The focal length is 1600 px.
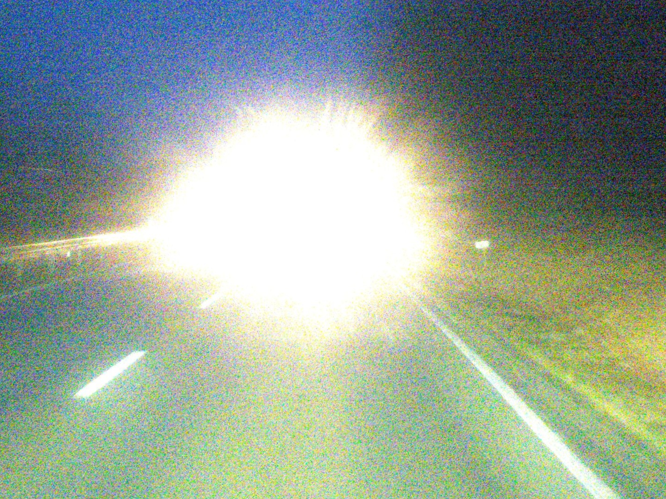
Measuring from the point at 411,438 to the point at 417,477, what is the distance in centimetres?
148

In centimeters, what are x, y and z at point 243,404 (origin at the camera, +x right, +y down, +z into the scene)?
(-70, 121, 1252)

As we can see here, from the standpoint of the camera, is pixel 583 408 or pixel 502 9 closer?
pixel 583 408

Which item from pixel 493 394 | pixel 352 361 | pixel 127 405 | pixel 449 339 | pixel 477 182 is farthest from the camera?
pixel 477 182

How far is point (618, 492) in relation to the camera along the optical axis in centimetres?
889

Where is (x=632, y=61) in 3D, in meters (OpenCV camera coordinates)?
(6.56, -4.11, 34.90)

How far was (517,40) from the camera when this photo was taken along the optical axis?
156 feet

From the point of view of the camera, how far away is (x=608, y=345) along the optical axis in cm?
1665

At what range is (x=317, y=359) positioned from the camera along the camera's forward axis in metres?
16.4

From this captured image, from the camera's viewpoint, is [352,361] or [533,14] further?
[533,14]

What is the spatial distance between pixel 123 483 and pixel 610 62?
2897 centimetres

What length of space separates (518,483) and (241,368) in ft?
20.7

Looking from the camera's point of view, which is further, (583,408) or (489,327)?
(489,327)

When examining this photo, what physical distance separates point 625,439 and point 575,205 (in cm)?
3151

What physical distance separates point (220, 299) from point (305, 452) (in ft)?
53.8

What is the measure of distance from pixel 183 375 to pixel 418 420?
3.57 m

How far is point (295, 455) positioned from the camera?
991cm

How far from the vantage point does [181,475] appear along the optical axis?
921 cm

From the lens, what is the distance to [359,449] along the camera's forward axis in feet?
33.6

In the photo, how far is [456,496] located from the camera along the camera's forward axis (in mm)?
8582

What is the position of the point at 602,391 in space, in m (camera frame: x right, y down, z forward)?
(2.07, 1.08, 12.24)

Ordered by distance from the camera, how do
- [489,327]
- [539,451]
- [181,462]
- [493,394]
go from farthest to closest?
[489,327]
[493,394]
[539,451]
[181,462]

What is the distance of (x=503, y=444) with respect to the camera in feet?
34.4
